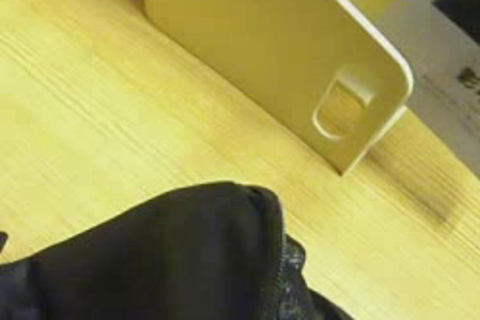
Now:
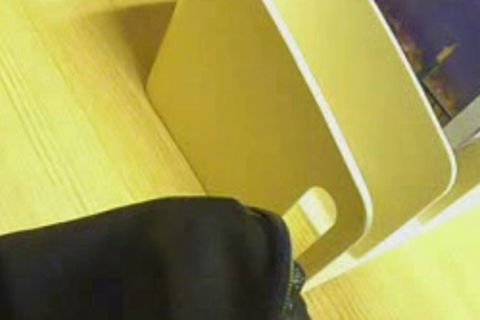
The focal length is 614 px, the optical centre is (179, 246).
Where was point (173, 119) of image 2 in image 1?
[187, 38]
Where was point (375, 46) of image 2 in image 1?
out of view
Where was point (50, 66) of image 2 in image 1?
[49, 28]
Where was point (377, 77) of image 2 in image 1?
out of view
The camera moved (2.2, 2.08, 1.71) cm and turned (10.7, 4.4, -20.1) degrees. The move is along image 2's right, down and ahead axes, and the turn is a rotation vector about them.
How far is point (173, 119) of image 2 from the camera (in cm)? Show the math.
Same point in image 1: (187, 38)
Lens distortion: too large to triangulate
Depth ≈ 44.2 cm
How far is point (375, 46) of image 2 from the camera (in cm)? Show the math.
Same point in image 1: out of view, so can't triangulate
Depth ≈ 35.5 cm
